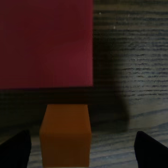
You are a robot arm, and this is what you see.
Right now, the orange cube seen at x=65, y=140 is 2.7 centimetres from the gripper tips.
